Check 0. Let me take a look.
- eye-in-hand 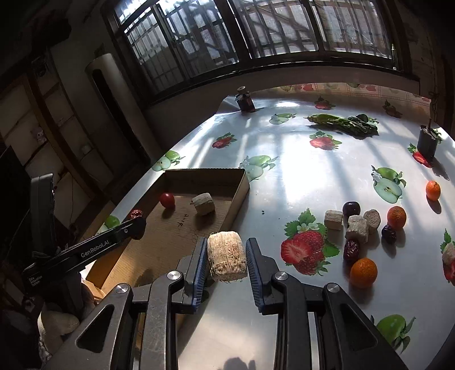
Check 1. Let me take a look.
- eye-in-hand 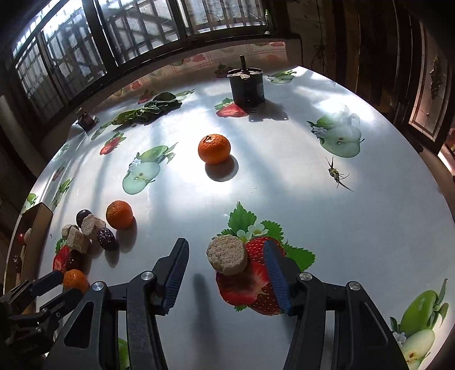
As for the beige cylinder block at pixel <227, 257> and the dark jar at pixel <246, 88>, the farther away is the dark jar.
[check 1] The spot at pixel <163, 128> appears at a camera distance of 28.2 cm.
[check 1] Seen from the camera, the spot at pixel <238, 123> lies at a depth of 24.2 cm.
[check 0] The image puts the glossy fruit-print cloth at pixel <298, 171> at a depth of 29.2 cm.
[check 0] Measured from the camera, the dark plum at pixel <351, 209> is 18.4 cm away.
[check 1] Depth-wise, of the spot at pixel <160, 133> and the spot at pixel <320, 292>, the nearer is the spot at pixel <320, 292>.
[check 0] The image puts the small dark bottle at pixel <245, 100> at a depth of 58.8 cm.
